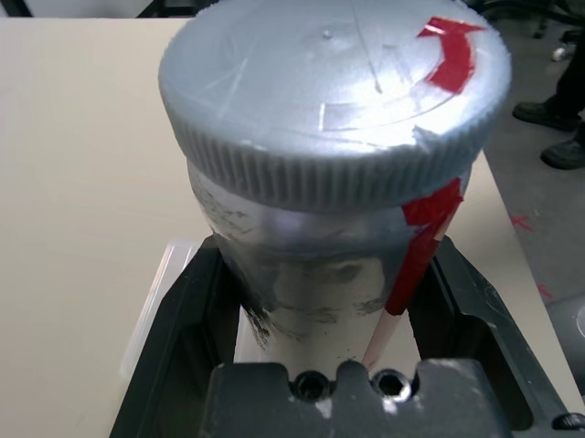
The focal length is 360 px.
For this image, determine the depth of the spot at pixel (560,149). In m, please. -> 1.255
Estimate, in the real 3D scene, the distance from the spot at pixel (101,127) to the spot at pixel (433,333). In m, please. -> 0.399
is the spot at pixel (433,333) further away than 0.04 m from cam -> yes
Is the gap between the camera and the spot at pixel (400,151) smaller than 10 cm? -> yes
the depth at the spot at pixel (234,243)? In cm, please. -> 7.4
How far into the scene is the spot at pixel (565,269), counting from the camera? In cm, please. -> 100.2
